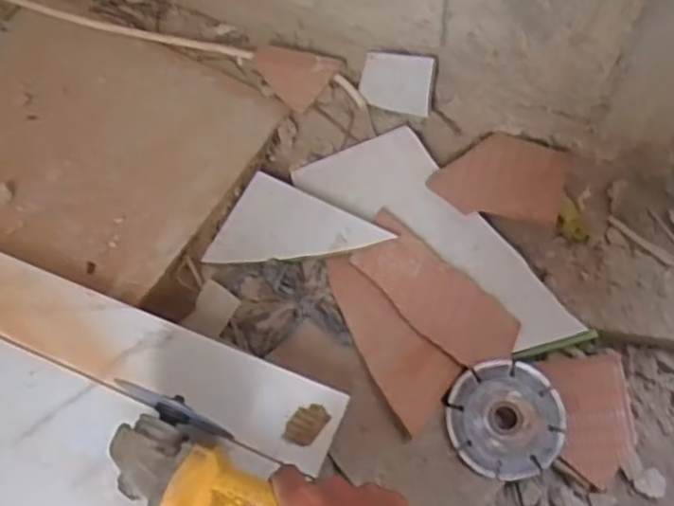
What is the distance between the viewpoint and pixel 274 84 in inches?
30.95

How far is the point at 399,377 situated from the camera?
0.630m

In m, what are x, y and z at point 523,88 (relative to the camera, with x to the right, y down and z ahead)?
(0.177, -0.155, 0.675)

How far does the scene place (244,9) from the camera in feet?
2.694

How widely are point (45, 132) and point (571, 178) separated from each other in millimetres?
560

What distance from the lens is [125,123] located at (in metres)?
0.783

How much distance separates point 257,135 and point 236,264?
5.66 inches

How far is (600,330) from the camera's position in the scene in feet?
2.063

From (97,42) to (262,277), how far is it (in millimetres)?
361

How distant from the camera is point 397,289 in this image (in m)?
0.680

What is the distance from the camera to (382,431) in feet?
2.057

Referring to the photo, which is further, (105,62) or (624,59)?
(105,62)

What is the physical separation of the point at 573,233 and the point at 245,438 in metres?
0.339

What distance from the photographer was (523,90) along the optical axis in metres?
0.676

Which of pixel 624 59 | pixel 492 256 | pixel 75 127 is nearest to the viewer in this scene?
pixel 624 59

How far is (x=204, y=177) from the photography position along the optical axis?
744mm

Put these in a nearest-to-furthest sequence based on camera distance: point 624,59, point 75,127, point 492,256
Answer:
1. point 624,59
2. point 492,256
3. point 75,127

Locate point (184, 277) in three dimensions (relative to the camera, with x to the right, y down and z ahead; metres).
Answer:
(-0.154, 0.024, 0.719)

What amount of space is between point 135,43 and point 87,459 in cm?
48.4

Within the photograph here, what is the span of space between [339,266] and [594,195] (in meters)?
0.253

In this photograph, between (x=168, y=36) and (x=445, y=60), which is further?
(x=168, y=36)

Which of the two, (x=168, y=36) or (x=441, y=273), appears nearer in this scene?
(x=441, y=273)

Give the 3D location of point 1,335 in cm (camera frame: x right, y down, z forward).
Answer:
(-30.6, 7.5, 65.0)
